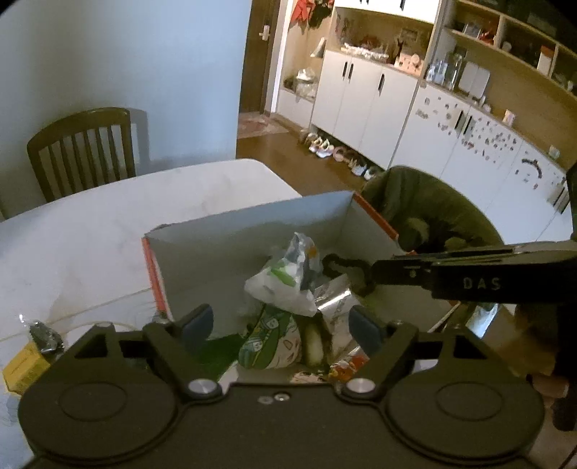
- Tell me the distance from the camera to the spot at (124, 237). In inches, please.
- approximately 14.8 inches
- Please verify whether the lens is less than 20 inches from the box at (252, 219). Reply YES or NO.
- YES
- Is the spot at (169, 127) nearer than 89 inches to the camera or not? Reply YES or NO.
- YES
